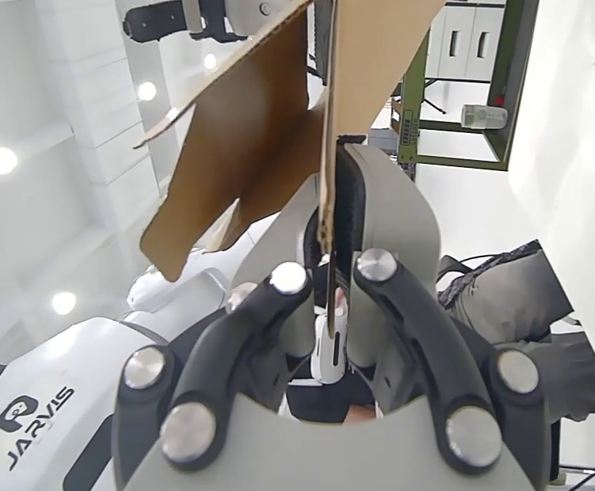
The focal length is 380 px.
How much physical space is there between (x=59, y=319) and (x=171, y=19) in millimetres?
4867

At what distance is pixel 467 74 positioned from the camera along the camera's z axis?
5.511ft

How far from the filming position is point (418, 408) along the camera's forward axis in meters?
0.067

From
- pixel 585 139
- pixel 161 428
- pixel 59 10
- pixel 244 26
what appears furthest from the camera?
pixel 59 10

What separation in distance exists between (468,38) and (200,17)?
1751mm

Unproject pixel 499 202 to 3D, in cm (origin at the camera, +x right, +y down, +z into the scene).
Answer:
(146.4, -29.7, 268.1)

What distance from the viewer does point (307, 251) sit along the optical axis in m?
0.099

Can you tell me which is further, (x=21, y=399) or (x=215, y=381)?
(x=21, y=399)

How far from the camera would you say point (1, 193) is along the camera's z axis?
3691mm

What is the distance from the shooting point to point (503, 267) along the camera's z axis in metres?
0.867

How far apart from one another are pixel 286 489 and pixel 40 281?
15.879ft

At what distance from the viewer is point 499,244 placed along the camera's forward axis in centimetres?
263.1

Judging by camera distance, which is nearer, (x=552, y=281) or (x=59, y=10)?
(x=552, y=281)

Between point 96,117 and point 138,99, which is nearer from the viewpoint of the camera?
point 96,117

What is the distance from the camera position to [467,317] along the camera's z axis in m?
0.919

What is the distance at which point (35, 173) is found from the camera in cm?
393.8

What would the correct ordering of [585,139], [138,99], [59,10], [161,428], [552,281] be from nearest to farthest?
[161,428], [585,139], [552,281], [59,10], [138,99]

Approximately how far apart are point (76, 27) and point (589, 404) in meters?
4.979

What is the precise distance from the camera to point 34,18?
11.921ft

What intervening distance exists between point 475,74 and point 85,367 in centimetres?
187.9

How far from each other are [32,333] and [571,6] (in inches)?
194.41

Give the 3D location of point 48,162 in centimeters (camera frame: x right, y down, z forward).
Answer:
(-257.1, -84.8, 402.0)

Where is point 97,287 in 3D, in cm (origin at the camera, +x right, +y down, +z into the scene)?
(-228.5, 44.5, 467.4)
